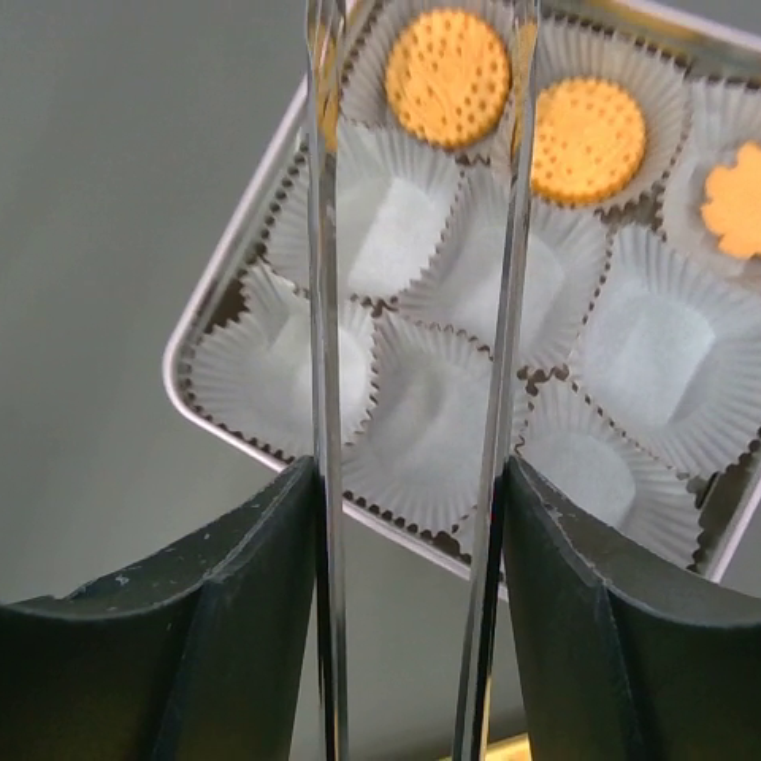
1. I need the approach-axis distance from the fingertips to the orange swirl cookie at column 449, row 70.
163 millimeters
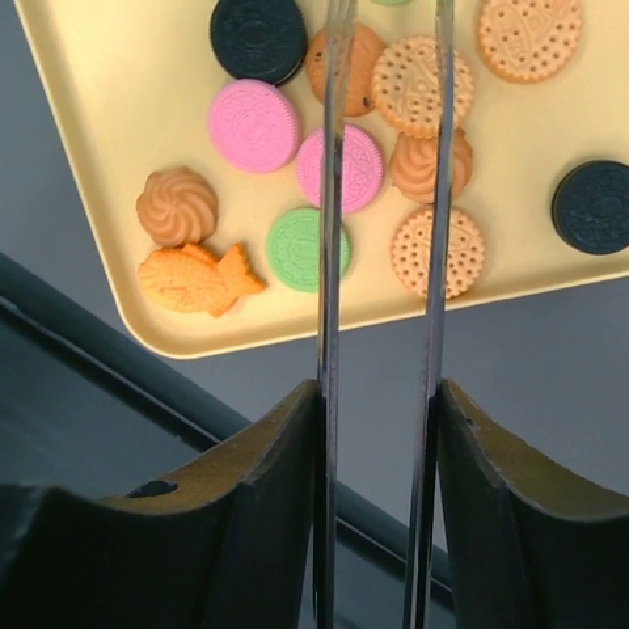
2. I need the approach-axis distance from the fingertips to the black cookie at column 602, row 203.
124 millimeters
